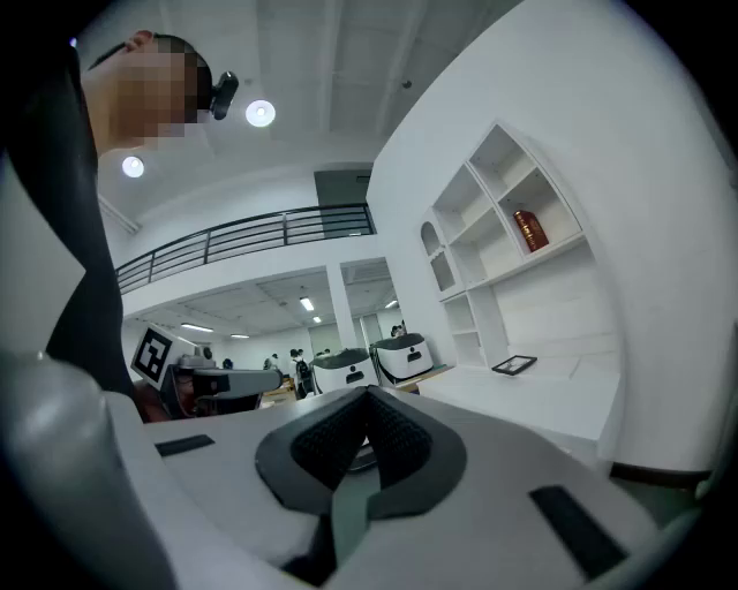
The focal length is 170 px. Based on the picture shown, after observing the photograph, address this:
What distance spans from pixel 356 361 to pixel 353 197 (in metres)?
3.339

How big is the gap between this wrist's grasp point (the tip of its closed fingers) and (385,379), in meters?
1.801

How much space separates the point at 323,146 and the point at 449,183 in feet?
11.896

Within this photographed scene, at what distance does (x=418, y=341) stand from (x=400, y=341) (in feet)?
0.603

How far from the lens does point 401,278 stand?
2.356 m

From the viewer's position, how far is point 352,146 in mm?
3176

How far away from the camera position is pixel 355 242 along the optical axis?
9.119 feet

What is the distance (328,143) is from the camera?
10.036 feet

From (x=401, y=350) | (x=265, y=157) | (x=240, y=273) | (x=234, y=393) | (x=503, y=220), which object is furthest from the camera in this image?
(x=265, y=157)

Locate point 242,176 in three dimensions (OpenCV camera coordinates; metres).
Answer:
(-2.744, -2.606, 2.839)

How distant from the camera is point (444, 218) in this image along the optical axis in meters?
1.132

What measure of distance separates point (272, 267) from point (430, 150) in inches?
98.41

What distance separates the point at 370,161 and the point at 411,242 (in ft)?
8.751

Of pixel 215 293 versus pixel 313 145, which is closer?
pixel 215 293

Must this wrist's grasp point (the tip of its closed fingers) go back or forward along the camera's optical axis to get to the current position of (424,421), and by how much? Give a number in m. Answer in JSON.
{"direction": "back", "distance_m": 0.039}

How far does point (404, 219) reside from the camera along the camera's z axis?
198.7 centimetres

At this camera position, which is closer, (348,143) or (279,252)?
(279,252)

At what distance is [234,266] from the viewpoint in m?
2.323

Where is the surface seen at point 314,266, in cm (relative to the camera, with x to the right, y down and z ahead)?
(-83.7, -45.8, 255.6)

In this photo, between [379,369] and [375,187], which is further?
[375,187]

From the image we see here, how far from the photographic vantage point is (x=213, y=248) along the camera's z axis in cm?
246.8

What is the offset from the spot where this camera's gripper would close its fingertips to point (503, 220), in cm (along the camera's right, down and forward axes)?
(64.3, -41.6, 56.5)

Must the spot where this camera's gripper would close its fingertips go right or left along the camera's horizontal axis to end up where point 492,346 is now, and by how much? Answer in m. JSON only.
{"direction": "right", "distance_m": 0.779}

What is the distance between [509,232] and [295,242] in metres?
2.978

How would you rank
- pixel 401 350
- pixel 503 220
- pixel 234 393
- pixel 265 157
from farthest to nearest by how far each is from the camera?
pixel 265 157 → pixel 401 350 → pixel 503 220 → pixel 234 393

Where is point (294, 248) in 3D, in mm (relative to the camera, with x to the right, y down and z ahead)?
(-1171, -763, 2559)

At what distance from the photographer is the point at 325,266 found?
2608 mm
